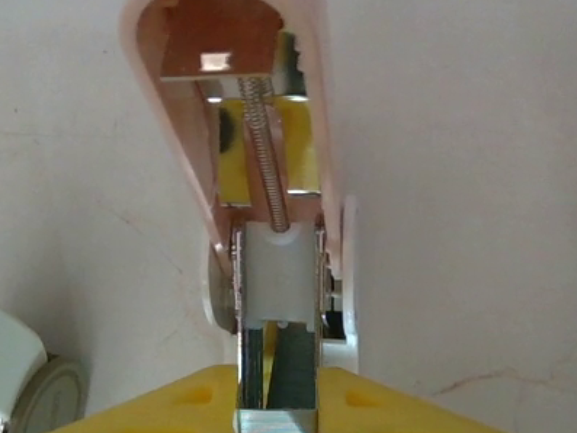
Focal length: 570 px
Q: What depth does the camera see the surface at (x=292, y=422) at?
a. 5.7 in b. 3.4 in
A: b. 3.4 in
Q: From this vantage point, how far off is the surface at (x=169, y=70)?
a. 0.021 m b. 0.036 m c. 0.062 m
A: c. 0.062 m
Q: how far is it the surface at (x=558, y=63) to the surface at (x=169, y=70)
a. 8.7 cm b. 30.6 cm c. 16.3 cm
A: a. 8.7 cm
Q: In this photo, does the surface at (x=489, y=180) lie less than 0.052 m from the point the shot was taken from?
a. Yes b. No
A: b. No
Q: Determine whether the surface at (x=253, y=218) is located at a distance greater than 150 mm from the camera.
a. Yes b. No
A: b. No
